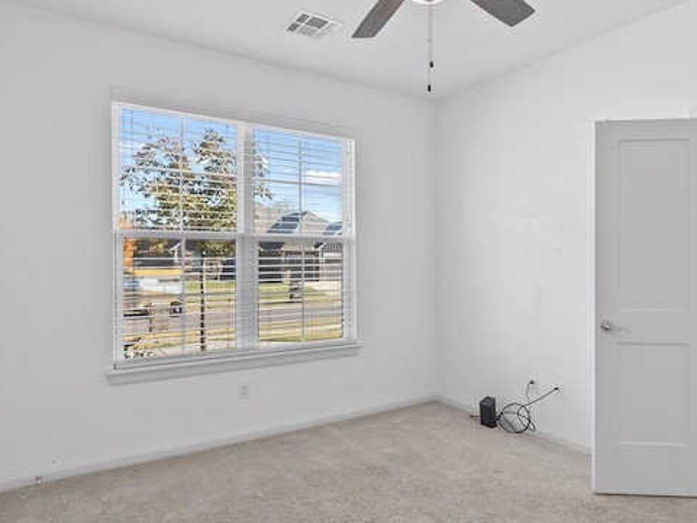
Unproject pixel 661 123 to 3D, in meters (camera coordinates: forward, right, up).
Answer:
(2.80, 1.78, 0.78)

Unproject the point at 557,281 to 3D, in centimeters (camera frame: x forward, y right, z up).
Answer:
(365, 155, -15)

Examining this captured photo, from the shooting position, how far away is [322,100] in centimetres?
414

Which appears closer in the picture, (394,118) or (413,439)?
(413,439)

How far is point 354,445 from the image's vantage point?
359 centimetres

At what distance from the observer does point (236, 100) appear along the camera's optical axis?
376cm

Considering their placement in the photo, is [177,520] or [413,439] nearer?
[177,520]

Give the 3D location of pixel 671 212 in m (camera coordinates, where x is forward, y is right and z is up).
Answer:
(2.79, 1.84, 0.28)

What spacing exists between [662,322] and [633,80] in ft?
5.17

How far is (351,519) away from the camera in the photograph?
256 centimetres

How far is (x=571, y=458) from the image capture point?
3304 mm

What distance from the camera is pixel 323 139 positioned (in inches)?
166

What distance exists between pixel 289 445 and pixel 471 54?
3164 mm

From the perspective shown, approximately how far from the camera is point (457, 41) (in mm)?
3457

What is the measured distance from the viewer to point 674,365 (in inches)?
109

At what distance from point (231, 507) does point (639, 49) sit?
371 centimetres

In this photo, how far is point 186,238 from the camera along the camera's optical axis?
3562 millimetres

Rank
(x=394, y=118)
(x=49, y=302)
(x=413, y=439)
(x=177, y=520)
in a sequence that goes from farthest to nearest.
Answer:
(x=394, y=118)
(x=413, y=439)
(x=49, y=302)
(x=177, y=520)

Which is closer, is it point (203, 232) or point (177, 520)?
point (177, 520)

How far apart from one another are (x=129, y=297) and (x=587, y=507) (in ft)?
10.1

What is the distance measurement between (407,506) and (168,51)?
3.30 metres

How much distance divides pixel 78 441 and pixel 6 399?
49cm

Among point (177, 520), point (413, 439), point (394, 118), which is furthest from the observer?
point (394, 118)
